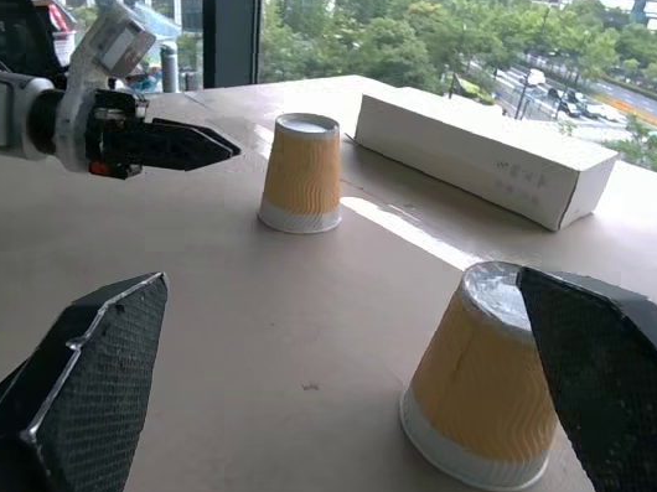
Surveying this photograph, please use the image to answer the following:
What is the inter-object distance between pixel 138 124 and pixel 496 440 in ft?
0.97

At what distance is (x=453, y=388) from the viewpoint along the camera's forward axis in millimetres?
234

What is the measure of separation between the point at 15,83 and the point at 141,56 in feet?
0.29

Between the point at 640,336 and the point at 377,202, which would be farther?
the point at 377,202

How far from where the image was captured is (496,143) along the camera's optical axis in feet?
1.62

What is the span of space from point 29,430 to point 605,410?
8.0cm

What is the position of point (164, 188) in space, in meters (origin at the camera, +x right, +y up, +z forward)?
(-0.159, 0.055, 0.464)

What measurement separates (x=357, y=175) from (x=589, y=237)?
23.1 cm

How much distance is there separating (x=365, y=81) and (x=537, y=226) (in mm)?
548

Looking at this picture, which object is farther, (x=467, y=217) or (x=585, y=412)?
(x=467, y=217)

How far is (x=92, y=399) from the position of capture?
6.7 centimetres

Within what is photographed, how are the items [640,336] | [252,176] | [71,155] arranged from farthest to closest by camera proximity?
[252,176] → [71,155] → [640,336]

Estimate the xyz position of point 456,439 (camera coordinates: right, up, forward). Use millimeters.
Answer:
(61, -92, 240)

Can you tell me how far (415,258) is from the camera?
0.40m

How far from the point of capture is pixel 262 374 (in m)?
0.28

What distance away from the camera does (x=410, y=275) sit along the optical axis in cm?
37.8

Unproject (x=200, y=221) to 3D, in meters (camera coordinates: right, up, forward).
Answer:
(-0.112, 0.022, 0.421)

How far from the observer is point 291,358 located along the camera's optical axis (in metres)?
0.29

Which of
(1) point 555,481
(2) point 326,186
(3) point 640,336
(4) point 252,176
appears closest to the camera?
(3) point 640,336

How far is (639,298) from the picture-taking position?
7.9 centimetres

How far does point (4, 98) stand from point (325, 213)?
0.25 meters

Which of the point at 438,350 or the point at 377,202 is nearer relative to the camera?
the point at 438,350

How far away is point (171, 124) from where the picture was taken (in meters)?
0.34
